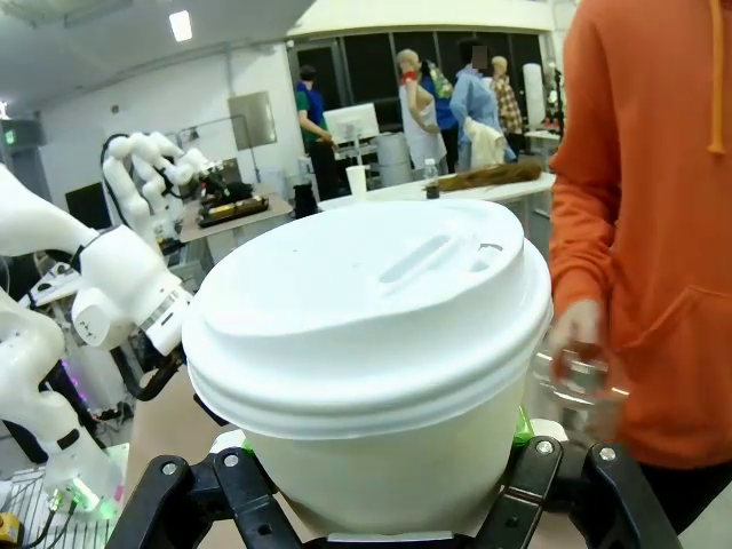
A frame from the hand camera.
1. From the camera's viewpoint, is the spot at (101,371) closer in than the spot at (415,96)? True or false?
True
2. The spot at (153,157) or the spot at (252,77): which one is farther away from the camera?
spot at (252,77)
3. For this image, determine the depth of the spot at (235,94). Measure in feet. Number only.
18.3
4. distance camera the spot at (32,252)
Measure in feet. Number only.
1.7
